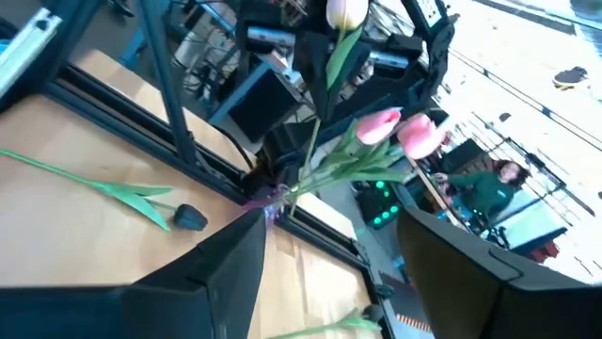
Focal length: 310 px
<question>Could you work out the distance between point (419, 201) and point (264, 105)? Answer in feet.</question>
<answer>7.7 ft.</answer>
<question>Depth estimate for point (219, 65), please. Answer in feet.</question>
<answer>8.4 ft.</answer>
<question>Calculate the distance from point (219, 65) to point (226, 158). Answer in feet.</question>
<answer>7.1 ft.</answer>
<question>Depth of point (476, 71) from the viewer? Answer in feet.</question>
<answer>14.0 ft.</answer>
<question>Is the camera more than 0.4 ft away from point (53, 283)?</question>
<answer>Yes.</answer>
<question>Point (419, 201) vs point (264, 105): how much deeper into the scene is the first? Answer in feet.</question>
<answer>4.1 ft.</answer>
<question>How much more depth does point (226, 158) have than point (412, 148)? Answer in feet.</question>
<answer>0.8 ft.</answer>
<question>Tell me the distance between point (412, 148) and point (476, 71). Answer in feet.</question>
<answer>15.4 ft.</answer>
